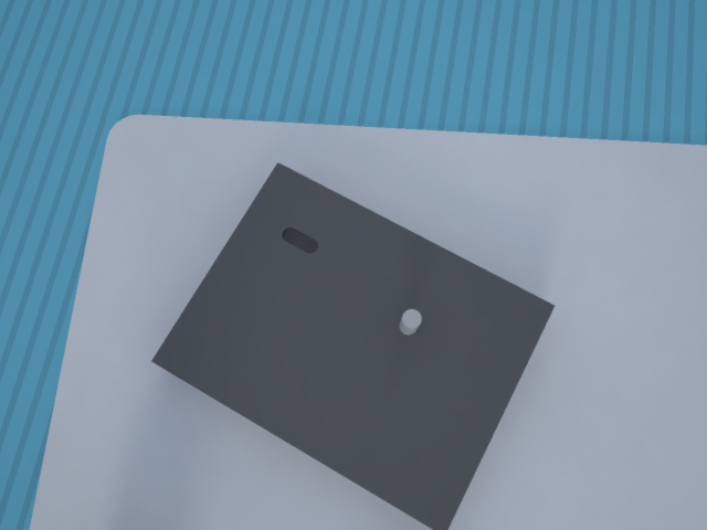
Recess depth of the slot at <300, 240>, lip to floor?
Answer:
0.5 cm
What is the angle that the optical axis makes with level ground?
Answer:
76°
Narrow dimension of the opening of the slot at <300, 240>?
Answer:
0.8 cm
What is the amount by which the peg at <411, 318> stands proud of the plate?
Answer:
2.2 cm
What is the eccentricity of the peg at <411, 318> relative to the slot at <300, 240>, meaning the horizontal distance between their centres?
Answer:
6.7 cm
